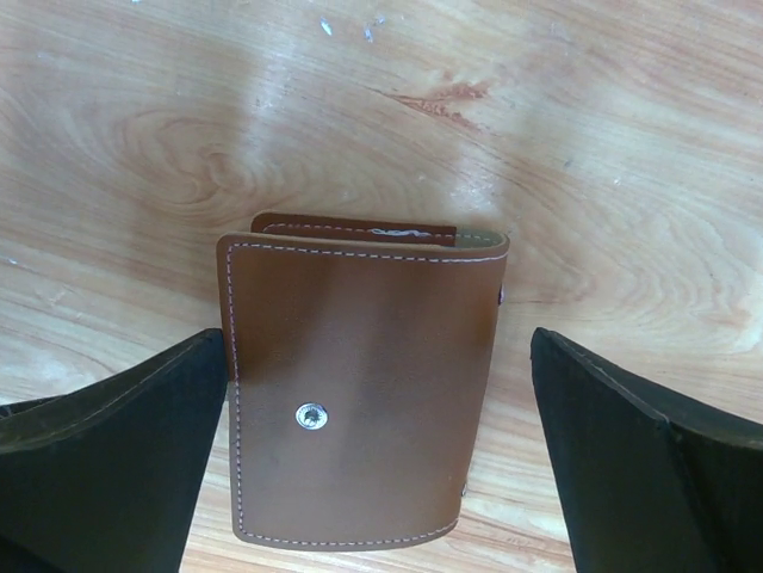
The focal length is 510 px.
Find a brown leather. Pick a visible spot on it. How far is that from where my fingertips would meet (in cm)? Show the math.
Where the fingertips would meet: at (359, 346), depth ≈ 14.9 cm
Brown leather: at (358, 299), depth ≈ 13.2 cm
Forward = object depth - fingertip depth = 13.2 - 14.9 = -1.7 cm
Right of the fingertips ≈ 0.0 cm
Down from the fingertips ≈ -1.4 cm
Straight-line distance = √(forward² + right² + down²) = √((-1.7)² + 0.0² + (-1.4)²) = 2.2 cm
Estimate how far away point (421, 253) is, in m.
0.13
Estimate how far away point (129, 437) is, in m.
0.09
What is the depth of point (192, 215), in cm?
14.9
